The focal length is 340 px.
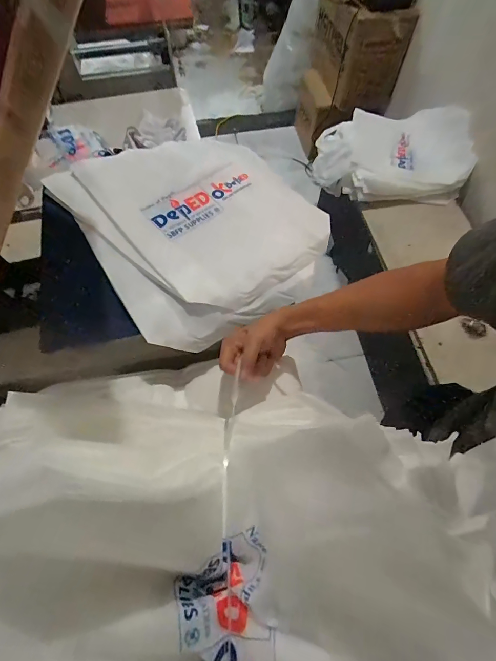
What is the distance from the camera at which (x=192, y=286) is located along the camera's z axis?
1.766 feet

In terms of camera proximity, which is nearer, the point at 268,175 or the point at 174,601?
the point at 174,601

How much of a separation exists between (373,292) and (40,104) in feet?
1.366

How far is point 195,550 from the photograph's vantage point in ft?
0.895

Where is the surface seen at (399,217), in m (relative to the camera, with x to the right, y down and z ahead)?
(0.561, -0.420, 1.243)

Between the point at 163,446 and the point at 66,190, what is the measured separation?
53.5 centimetres

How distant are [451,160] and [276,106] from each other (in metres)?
1.314

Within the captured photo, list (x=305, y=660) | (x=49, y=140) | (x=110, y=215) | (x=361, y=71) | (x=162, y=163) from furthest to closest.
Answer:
(x=361, y=71) > (x=49, y=140) > (x=162, y=163) > (x=110, y=215) > (x=305, y=660)

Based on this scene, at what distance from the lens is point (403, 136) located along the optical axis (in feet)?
4.287

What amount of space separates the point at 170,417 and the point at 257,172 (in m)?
0.527

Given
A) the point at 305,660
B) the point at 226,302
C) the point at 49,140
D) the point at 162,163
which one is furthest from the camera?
the point at 49,140

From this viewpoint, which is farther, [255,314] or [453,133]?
[453,133]

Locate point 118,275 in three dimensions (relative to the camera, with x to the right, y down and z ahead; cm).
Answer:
(-21.4, -9.0, 55.5)

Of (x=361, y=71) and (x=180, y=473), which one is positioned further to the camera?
(x=361, y=71)

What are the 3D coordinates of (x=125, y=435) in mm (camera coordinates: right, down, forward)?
(-126, 107, 344)

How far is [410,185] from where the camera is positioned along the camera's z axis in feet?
4.049

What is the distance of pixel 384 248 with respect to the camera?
1.232 meters

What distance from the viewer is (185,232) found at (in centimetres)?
60.5

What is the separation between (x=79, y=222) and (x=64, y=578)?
1.789 feet

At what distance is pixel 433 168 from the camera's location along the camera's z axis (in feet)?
4.123

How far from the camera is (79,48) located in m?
1.082

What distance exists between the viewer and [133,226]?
1.948ft

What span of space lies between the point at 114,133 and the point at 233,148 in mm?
493
